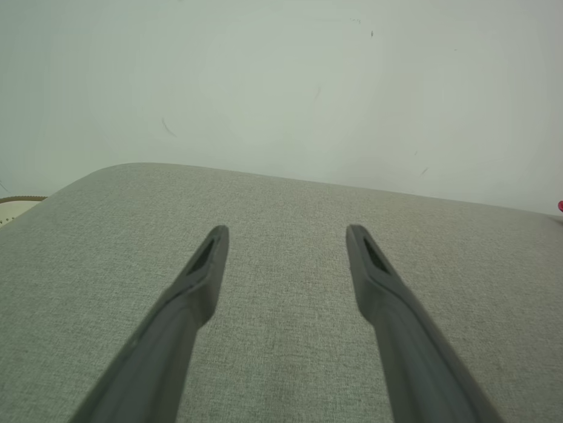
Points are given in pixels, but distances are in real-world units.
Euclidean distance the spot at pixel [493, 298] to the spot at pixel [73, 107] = 29.6 inches.
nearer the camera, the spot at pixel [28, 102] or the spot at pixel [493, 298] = The spot at pixel [493, 298].
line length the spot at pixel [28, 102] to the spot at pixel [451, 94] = 32.9 inches.
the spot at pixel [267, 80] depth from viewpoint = 21.4 inches.
